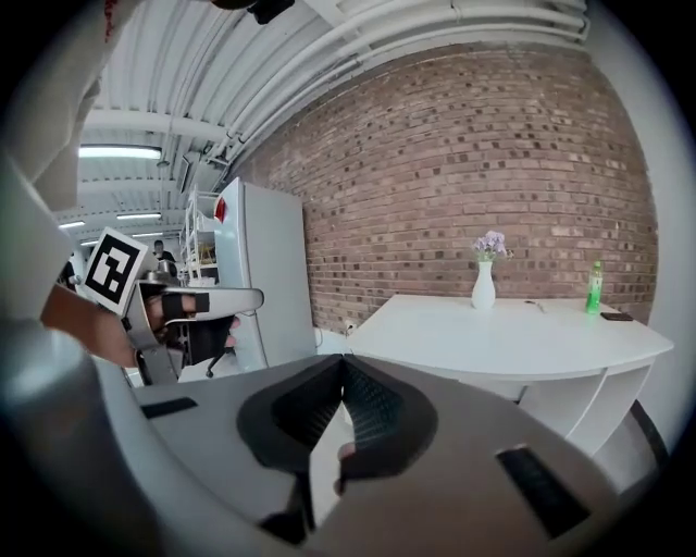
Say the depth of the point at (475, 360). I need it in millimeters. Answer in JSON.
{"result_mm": 308}
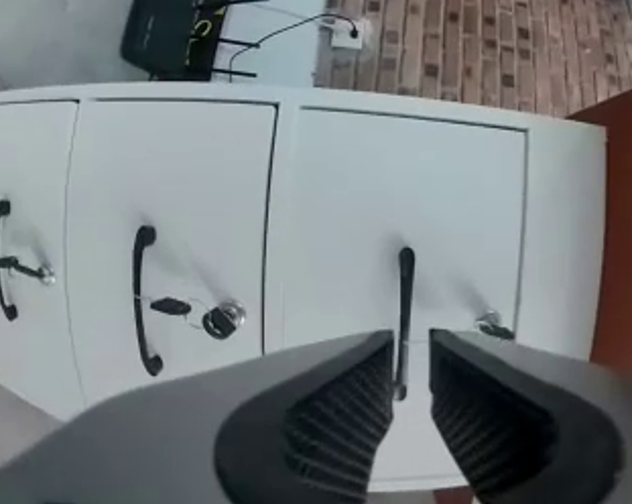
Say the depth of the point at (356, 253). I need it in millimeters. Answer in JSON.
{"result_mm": 209}
